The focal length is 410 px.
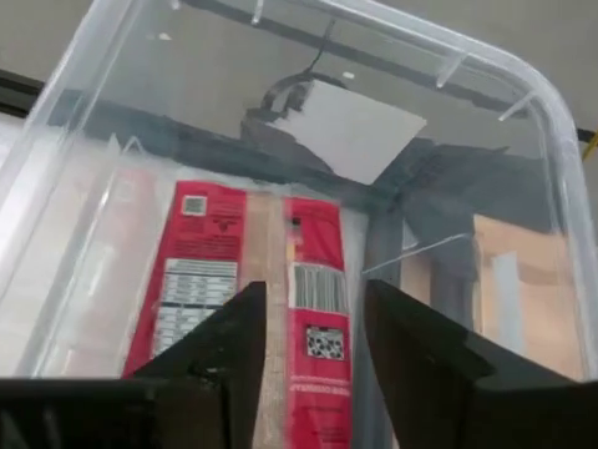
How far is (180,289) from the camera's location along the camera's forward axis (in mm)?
203

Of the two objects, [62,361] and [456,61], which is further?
[62,361]

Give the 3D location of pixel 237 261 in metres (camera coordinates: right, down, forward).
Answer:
(-0.034, 0.020, 0.218)

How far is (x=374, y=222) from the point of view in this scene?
0.967 feet

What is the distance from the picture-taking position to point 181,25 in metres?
0.170

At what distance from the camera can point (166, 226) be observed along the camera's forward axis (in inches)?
8.66

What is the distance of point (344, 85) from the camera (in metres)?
0.198

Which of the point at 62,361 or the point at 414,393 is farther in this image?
the point at 62,361

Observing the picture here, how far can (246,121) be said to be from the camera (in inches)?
9.20

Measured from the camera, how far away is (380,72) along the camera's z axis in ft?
0.614

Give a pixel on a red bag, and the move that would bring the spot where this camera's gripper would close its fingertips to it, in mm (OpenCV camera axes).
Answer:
(206, 233), offset (-56, -14, 111)

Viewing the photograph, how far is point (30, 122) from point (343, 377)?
178 millimetres

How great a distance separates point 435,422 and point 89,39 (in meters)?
0.143

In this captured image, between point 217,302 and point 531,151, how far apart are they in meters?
0.164

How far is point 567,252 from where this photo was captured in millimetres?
155

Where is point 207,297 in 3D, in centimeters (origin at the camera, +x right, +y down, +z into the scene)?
(-4.7, 3.7, 20.3)

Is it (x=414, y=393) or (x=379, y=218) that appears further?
(x=379, y=218)

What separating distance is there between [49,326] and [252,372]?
183mm
